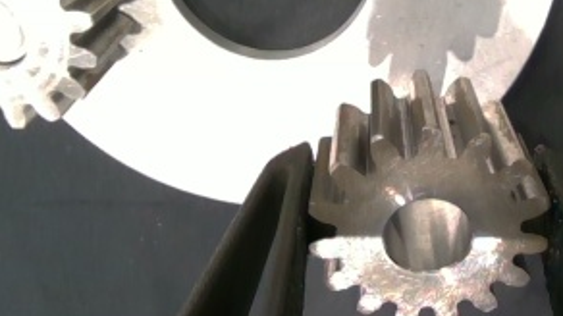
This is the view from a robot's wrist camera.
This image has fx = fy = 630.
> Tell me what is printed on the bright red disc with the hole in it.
The disc with the hole is white, not red, and no printing is visible on it.
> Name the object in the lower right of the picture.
A metal gear
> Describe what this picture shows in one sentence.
A close-up shows two metal gears and a white disc with a round hole on a dark surface, with a black gripper finger reaching in from the bottom.
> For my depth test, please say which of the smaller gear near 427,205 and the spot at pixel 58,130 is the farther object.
the spot at pixel 58,130
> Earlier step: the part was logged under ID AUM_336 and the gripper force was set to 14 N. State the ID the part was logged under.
AUM_336
